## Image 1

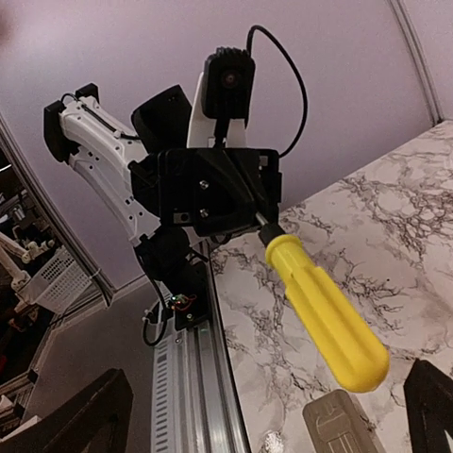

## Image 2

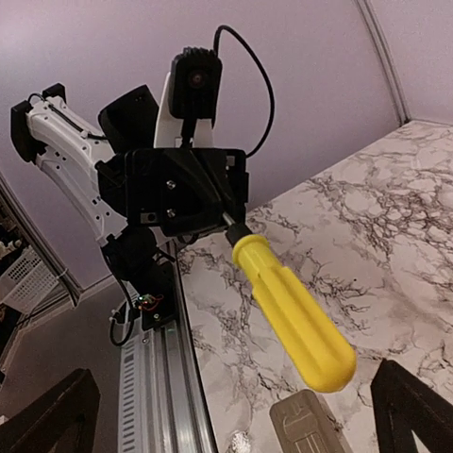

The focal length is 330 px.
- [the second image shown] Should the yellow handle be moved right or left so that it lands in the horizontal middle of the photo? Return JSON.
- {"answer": "left"}
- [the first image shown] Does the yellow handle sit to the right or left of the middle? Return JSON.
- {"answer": "right"}
